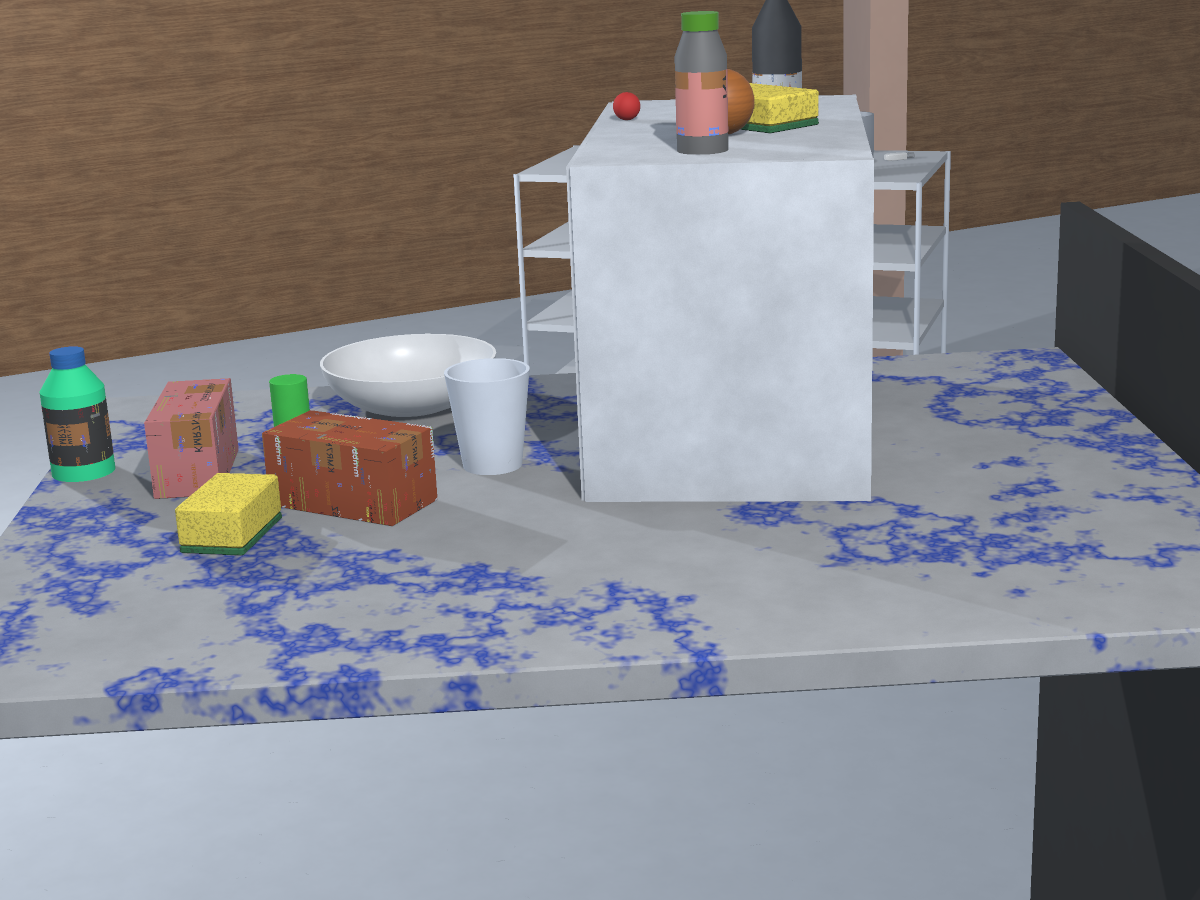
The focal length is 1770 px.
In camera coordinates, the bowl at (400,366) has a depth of 6.1 feet.
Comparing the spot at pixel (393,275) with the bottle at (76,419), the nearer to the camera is the bottle at (76,419).
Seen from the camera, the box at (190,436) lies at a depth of 5.0 feet.
